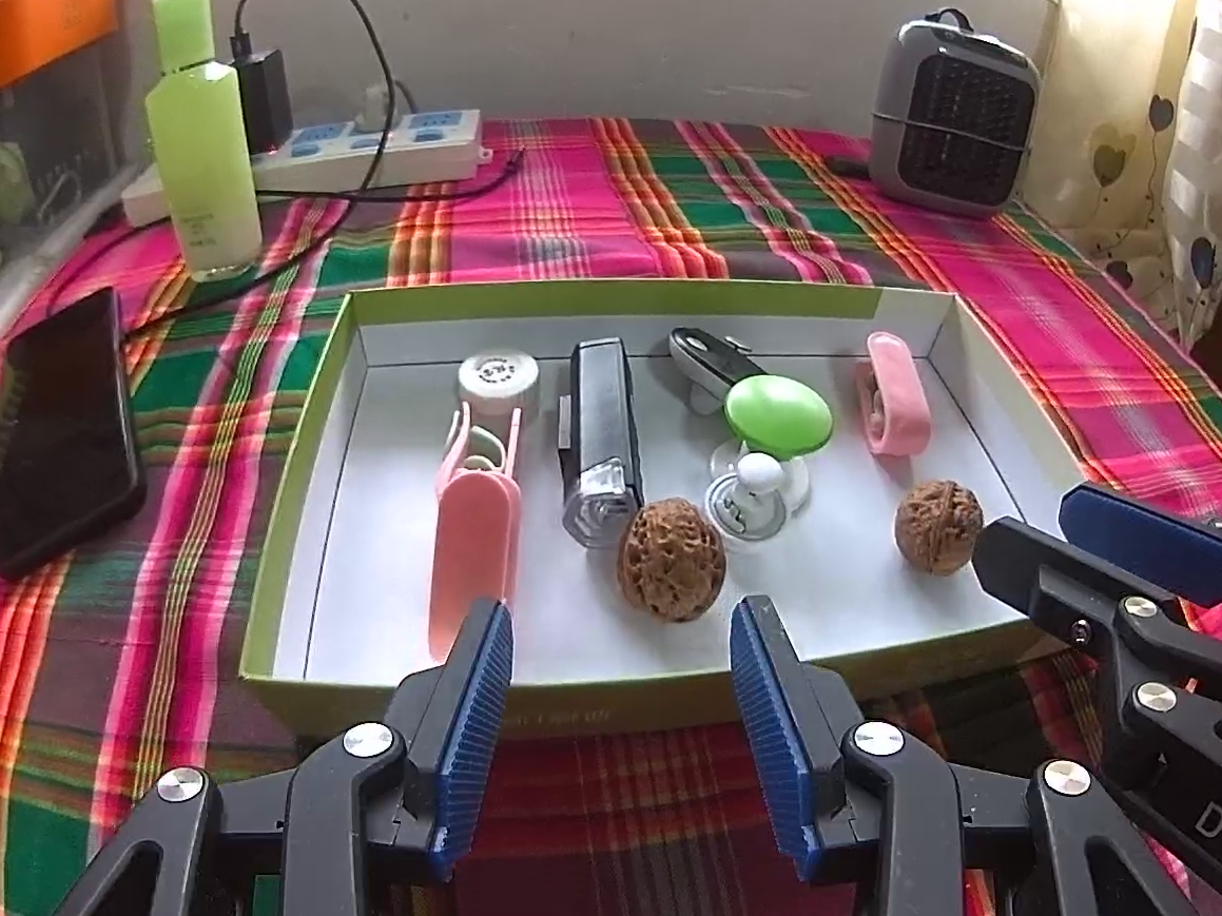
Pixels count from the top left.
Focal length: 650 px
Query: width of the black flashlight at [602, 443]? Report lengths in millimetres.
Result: 24 millimetres
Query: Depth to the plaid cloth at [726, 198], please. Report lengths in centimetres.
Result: 37.0 centimetres
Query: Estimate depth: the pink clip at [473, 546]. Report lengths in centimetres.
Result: 14.8 centimetres
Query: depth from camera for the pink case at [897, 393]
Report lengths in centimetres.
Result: 21.2 centimetres
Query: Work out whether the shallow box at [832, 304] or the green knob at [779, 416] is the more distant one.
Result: the shallow box
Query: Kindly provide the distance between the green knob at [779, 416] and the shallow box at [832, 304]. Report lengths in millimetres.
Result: 80 millimetres
